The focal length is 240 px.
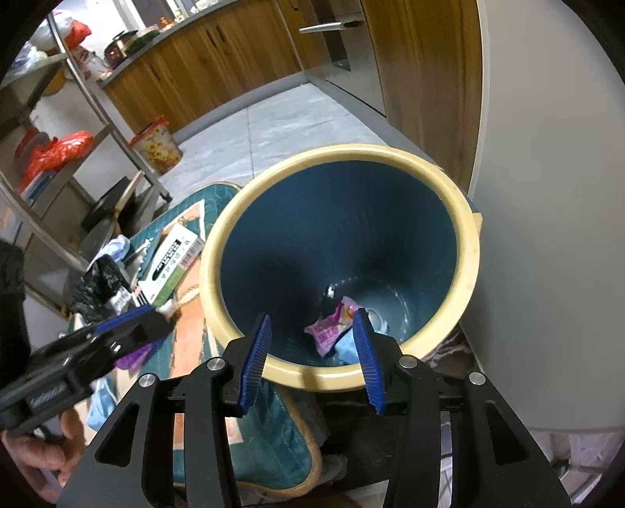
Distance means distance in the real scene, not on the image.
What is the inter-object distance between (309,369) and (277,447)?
96 millimetres

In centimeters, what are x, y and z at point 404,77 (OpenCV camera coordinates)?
(18.6, -36.7, 36.2)

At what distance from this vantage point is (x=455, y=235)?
6.68 inches

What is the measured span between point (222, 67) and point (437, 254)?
1.57 m

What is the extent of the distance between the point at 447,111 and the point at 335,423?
0.55 meters

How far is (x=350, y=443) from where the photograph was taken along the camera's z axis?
29.6 cm

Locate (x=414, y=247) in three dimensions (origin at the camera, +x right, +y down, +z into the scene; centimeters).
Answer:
(13.3, -1.3, 29.5)

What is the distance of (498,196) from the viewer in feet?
0.54

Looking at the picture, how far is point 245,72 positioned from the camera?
1120 mm

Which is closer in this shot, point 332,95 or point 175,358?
point 175,358

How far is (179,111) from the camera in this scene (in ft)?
3.86

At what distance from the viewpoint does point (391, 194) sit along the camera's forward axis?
0.26 metres

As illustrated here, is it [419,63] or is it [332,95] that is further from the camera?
[332,95]

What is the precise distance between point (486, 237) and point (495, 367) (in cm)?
19.9

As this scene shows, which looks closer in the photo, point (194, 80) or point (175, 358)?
point (175, 358)

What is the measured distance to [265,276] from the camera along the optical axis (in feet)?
1.03

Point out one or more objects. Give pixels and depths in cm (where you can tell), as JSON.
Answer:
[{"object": "light blue scrap", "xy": [347, 347], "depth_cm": 35.7}, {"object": "pink wrapper", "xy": [330, 326], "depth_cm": 37.9}, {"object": "metal shelf rack", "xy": [100, 136]}]

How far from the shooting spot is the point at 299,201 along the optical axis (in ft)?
0.99
